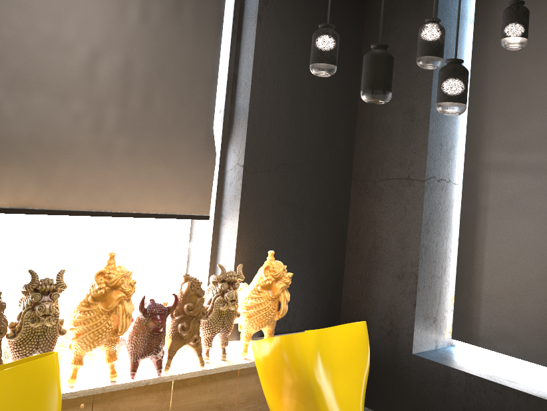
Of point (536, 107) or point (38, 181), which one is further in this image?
point (536, 107)

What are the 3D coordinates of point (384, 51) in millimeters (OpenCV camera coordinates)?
(437, -601, 2264)

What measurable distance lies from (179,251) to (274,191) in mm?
830

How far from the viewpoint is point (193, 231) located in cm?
430

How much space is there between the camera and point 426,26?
2694 millimetres

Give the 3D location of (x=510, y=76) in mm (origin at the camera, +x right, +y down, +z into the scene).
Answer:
(1702, -925, 4182)

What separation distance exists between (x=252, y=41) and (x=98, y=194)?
146 centimetres

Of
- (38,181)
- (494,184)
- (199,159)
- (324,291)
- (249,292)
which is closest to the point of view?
(38,181)

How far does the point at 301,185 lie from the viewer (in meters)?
4.35

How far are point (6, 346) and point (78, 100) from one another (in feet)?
4.55

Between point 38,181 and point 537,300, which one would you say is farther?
point 537,300

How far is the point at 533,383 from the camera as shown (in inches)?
151

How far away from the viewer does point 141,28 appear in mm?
3615

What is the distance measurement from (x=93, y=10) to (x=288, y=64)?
55.6 inches

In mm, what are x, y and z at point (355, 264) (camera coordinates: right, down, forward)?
(638, 455, 4658)

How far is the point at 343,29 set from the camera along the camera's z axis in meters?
4.50

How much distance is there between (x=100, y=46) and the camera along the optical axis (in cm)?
345

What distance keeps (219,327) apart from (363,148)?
1.91 m

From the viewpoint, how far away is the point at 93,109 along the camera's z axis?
11.4ft

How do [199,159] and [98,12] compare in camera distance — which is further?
[199,159]

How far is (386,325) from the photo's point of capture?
4424mm

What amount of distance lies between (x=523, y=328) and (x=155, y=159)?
2705mm

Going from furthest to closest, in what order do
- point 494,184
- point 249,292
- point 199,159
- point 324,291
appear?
point 324,291, point 494,184, point 199,159, point 249,292
